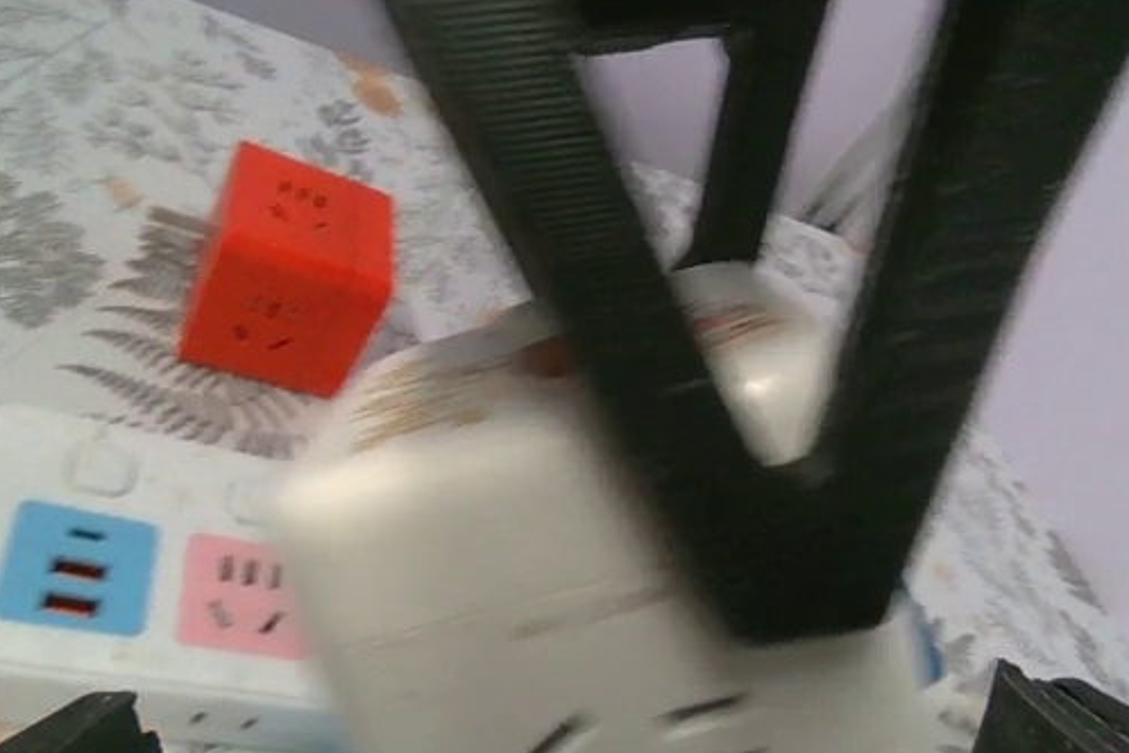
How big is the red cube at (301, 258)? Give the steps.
True size ≈ 7.8 cm
Edges: (261, 382), (330, 173)
Apparent size = √((330 − 261)² + (382 − 173)²) = 220 px
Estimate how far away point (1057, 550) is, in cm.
59.3
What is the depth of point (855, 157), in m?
0.764
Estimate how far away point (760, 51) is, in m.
0.135
